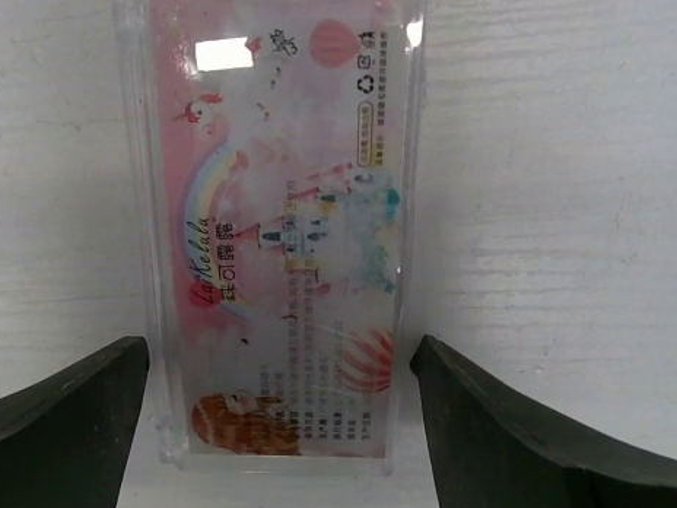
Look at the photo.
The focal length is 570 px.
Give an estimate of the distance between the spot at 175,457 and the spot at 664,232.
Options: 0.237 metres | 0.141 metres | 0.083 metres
0.141 metres
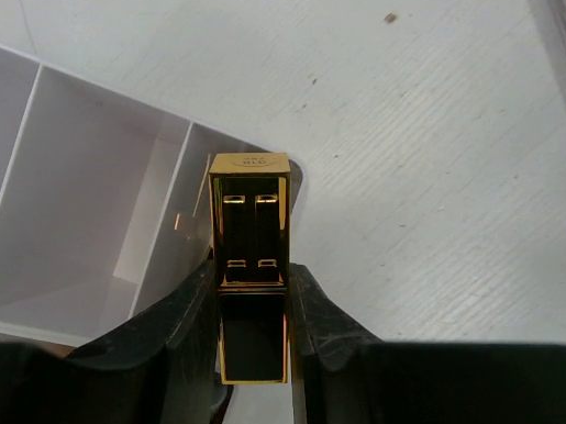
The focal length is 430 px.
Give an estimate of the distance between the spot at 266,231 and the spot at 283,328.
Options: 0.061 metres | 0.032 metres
0.032 metres
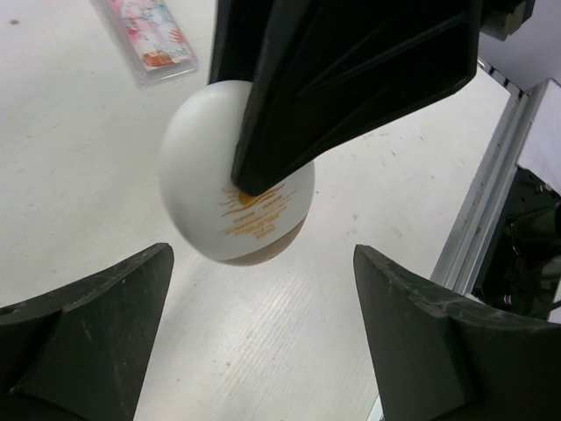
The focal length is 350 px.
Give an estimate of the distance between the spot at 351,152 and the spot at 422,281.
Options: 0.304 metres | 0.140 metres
0.304 metres
